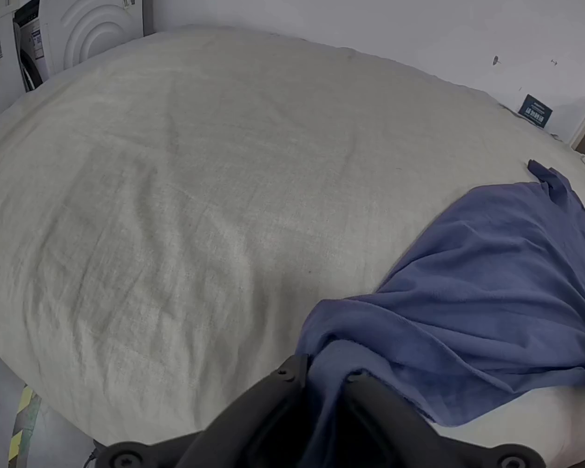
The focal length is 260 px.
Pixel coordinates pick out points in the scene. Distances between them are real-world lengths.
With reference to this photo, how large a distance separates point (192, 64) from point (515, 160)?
730mm

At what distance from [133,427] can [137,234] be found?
6.04 inches

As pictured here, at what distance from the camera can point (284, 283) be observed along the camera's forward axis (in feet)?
0.644

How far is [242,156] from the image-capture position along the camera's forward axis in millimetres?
287

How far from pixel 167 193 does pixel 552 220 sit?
543 millimetres

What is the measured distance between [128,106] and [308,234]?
0.380 m

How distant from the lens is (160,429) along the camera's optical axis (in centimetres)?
12.1

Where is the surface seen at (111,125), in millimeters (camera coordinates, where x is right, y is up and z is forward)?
(-274, 161, 316)

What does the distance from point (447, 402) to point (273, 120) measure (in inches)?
14.61

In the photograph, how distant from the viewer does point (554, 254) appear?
223mm

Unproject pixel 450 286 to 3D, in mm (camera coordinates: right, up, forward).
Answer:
(123, -41, 179)

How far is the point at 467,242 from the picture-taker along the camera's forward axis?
0.219 meters

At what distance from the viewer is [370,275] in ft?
0.689

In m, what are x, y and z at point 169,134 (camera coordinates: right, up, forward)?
(-0.162, 0.128, 0.306)

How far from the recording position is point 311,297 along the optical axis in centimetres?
19.2

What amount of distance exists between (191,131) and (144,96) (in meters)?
0.179

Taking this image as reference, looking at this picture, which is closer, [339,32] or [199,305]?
[199,305]

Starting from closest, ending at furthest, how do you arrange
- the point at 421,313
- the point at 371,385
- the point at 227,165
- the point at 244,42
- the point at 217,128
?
the point at 371,385, the point at 421,313, the point at 227,165, the point at 217,128, the point at 244,42

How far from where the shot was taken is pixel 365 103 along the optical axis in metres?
0.423

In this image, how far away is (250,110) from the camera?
358mm

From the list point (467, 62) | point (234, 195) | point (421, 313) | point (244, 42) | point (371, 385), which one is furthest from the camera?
point (467, 62)

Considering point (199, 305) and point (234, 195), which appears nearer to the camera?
point (199, 305)

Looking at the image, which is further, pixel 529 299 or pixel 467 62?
pixel 467 62
